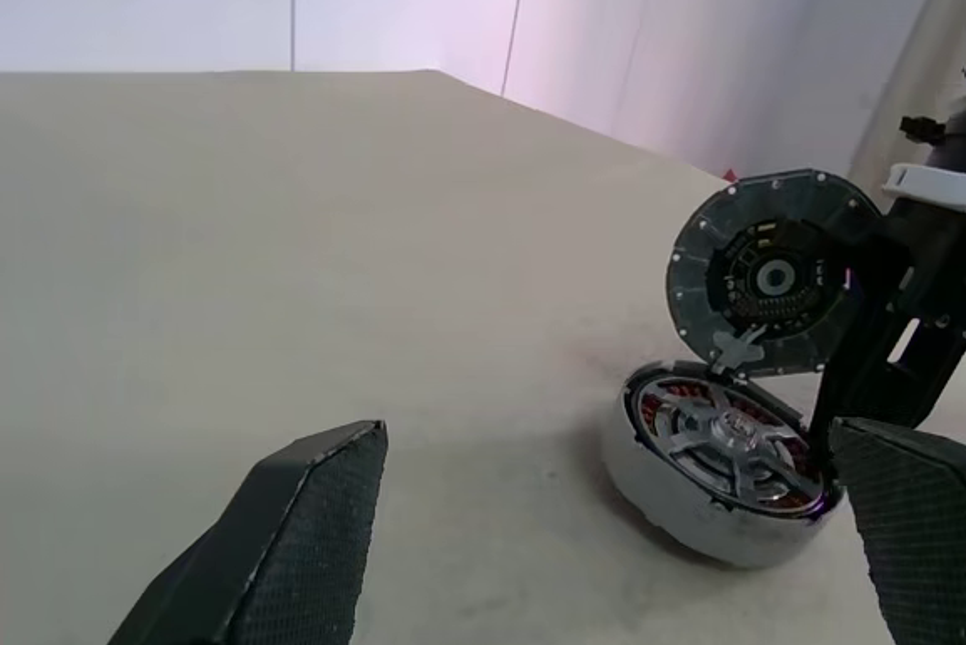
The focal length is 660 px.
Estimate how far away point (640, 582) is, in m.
0.24
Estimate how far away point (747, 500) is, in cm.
23.6
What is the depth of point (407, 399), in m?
0.30
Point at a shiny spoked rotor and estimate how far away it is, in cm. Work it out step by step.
Pixel: (700, 424)
Edge pixels: (647, 382), (821, 510)
Size in the image = √((821 - 647)² + (510 - 382)²) = 216 px
Physical size ≈ 8.1 cm
Depth = focal length · physical size / size in the image = 660 · 8.1 / 216 = 24.8 cm
